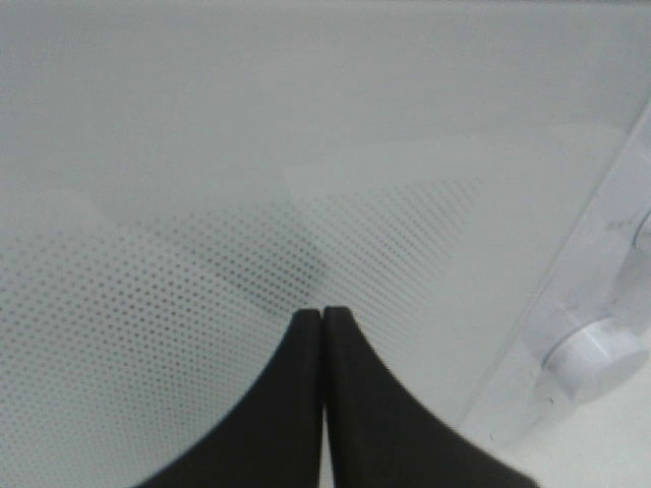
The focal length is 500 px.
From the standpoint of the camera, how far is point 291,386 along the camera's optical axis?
0.275ft

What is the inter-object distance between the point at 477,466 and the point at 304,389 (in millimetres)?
31

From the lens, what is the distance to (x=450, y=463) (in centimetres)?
6.1

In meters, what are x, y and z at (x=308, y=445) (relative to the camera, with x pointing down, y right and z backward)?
(0.030, -0.002, -0.068)

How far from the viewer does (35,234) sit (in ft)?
0.364

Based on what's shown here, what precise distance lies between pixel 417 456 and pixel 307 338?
1.59 inches

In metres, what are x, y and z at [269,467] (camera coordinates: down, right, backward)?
(0.030, -0.007, -0.062)

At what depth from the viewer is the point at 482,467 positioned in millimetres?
60

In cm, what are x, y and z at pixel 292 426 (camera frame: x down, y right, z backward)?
(2.9, -0.4, -7.2)

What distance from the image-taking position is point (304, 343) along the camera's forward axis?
0.099 m

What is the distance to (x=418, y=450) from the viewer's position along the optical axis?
6.5 centimetres

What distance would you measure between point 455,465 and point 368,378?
0.026 m

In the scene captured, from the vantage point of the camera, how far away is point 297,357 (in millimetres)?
93

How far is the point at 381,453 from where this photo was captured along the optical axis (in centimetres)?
6.4

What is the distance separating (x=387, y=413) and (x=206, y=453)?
2.6cm

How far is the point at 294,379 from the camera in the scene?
0.086 m
